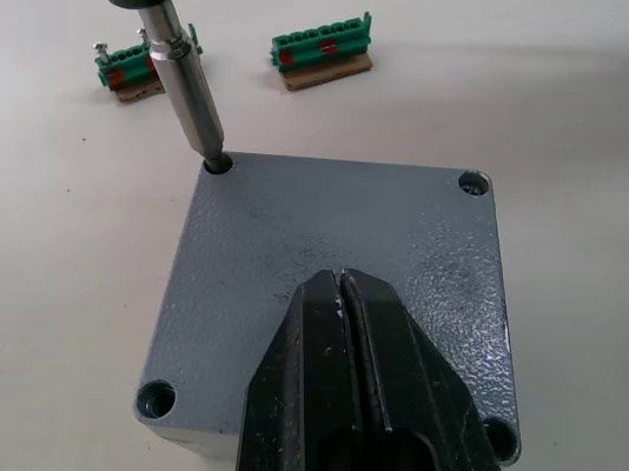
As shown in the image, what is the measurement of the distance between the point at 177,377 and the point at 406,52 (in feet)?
0.60

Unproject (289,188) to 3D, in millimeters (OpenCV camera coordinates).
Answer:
(-6, -11, 114)

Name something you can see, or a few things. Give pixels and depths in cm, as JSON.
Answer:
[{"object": "lid", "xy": [270, 251], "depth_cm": 10.4}]

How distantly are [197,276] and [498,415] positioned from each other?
0.07 m

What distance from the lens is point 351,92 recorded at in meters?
0.20

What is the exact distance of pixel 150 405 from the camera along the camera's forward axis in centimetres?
8.8

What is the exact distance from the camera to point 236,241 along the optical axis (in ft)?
0.35

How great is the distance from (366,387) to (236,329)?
3.8 centimetres

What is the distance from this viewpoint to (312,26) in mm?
227

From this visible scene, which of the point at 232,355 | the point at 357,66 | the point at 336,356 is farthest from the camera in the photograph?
the point at 357,66

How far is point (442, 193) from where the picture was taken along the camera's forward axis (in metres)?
0.12

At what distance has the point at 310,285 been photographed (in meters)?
0.09

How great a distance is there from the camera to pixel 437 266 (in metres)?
0.10

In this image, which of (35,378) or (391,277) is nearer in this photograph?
(391,277)

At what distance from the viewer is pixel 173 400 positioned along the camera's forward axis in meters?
0.09

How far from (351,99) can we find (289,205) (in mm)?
106

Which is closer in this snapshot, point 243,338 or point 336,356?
point 336,356

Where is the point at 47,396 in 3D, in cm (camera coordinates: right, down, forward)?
(-7.8, 4.7, 12.9)
